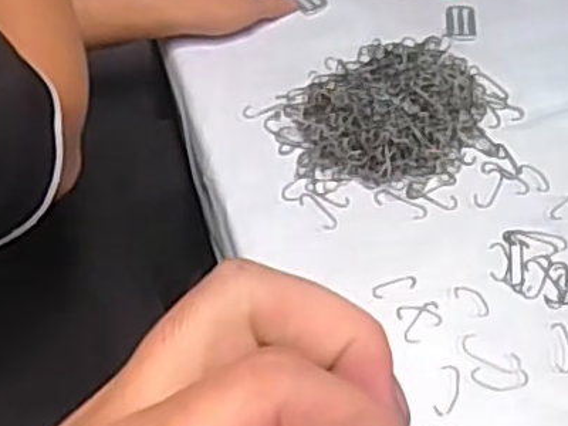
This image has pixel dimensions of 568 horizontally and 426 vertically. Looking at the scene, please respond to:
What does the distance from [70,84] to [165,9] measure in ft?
1.013

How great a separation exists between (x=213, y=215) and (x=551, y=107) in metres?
0.308

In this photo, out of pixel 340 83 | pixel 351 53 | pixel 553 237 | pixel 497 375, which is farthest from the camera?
pixel 351 53

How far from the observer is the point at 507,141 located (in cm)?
69.6

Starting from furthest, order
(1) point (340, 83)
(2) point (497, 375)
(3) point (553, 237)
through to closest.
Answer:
(1) point (340, 83), (3) point (553, 237), (2) point (497, 375)

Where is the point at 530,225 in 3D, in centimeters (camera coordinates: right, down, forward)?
(19.4, 1.0, 64.1)

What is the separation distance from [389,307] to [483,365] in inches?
3.10

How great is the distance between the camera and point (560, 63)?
74.8 cm

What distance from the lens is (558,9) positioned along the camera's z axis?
2.613 ft

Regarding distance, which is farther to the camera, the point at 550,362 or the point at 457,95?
the point at 457,95

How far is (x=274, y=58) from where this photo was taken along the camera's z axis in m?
0.779

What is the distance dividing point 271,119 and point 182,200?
0.124 metres

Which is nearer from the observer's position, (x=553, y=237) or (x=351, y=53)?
(x=553, y=237)

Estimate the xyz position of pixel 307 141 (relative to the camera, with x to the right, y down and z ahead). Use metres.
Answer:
(0.020, -0.061, 0.705)

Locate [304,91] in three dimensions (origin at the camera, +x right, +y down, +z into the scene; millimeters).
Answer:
(18, -108, 737)

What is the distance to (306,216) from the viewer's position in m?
0.660

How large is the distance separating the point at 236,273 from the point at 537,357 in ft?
1.502

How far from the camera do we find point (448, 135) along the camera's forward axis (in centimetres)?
67.2

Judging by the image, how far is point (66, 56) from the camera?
0.486 metres

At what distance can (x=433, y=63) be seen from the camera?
69.3cm

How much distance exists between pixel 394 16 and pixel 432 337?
1.178ft

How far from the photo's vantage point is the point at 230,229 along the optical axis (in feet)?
2.173

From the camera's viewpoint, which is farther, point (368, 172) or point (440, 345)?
point (368, 172)
